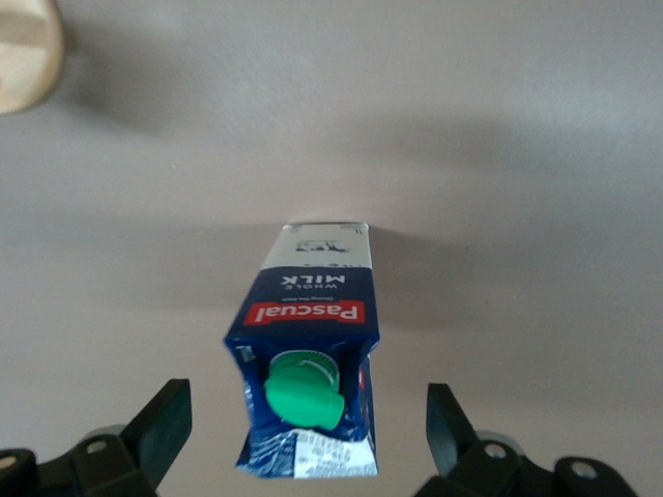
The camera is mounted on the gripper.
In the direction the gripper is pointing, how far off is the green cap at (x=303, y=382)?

0.6 centimeters.

